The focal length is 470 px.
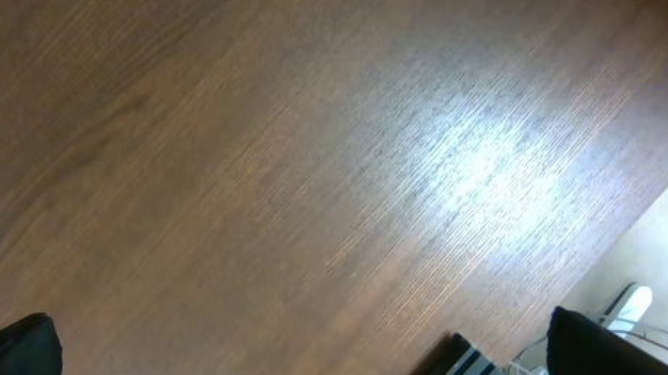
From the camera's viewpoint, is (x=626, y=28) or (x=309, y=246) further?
(x=626, y=28)

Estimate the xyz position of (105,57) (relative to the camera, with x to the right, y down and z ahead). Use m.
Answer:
(-0.154, -0.088, 0.300)

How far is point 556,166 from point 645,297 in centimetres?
126.4

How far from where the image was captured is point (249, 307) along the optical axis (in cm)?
36.9

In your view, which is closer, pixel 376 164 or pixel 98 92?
pixel 98 92

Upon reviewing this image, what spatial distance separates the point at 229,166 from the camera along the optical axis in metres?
0.340

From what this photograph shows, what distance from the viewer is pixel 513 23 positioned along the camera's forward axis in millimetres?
378

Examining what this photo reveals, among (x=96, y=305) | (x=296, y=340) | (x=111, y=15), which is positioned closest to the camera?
(x=111, y=15)

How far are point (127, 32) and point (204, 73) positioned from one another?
0.188 feet

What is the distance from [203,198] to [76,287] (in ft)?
0.368

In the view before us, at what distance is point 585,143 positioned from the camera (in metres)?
0.421

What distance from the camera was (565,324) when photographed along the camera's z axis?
0.089m

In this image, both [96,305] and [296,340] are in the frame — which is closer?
[96,305]

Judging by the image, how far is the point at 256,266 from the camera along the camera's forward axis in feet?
1.192

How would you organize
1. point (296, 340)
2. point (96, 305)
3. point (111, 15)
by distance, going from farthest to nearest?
point (296, 340) > point (96, 305) > point (111, 15)

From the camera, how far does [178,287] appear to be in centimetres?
34.9

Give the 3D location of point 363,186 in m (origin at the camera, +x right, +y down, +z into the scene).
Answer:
(0.022, -0.001, 0.373)

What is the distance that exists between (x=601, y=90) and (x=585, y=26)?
5.6cm

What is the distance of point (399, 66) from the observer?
0.359m

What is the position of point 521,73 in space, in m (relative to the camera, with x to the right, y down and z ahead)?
(0.149, -0.092, 0.390)

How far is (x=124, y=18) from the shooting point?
0.297 m

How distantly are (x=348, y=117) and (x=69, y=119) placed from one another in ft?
0.649

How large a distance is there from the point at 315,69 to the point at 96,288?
22.7cm
